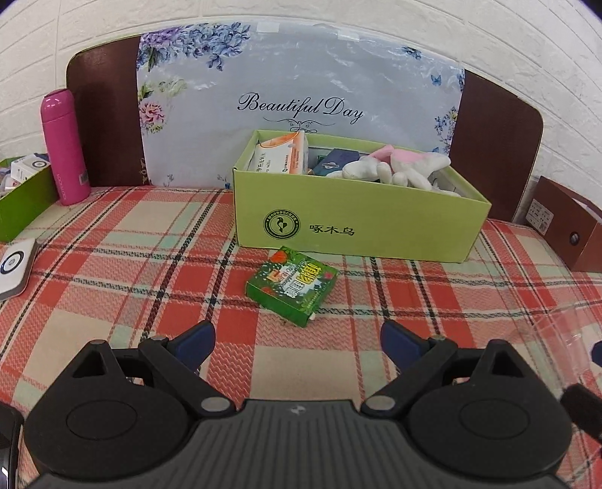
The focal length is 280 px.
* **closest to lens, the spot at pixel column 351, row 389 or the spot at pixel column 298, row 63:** The spot at pixel column 351, row 389.
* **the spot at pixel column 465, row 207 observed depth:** 25.7 cm.
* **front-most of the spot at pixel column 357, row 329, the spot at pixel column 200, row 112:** The spot at pixel column 357, row 329.
